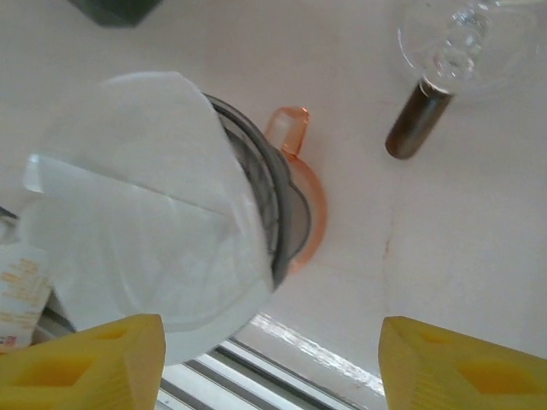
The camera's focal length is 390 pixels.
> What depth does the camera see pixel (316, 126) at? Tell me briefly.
About 30.7 centimeters.
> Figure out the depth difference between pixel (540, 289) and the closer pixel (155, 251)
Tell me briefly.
Pixel (540, 289) sits 9.7 centimeters further back.
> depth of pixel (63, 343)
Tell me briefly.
It's about 7.4 centimeters away.
